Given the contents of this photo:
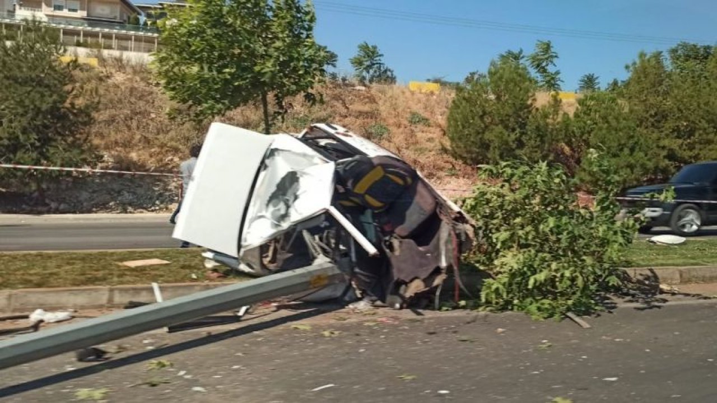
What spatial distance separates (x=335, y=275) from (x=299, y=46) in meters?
8.73

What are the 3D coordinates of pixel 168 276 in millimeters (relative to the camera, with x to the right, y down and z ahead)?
(-2197, 873, 7508)

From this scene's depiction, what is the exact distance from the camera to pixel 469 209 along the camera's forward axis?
7.86m

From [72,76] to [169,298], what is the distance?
18216 millimetres

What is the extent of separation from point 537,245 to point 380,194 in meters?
1.92

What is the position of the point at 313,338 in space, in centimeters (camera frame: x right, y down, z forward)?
(-41, 124, 586)

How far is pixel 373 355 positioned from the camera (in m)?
5.44

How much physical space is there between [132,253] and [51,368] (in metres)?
4.37

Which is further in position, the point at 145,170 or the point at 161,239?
the point at 145,170

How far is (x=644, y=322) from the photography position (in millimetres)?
6793

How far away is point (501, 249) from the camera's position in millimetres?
7477

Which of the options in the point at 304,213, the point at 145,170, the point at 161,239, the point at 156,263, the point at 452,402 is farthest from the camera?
the point at 145,170

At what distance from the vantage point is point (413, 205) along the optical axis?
7102mm

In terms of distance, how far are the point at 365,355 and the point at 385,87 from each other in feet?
114

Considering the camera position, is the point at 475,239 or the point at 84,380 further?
the point at 475,239

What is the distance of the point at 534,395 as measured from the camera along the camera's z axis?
4.55 m

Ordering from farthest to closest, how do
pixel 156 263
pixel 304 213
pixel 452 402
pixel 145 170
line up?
pixel 145 170 > pixel 156 263 > pixel 304 213 > pixel 452 402

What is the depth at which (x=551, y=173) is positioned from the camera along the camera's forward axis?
7.67 m

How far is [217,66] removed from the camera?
1334 cm

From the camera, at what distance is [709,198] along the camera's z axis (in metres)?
14.9

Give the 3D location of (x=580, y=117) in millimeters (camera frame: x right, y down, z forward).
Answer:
(10248, -3874, 29969)

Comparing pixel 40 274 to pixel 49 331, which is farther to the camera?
pixel 40 274

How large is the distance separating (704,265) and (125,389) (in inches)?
321
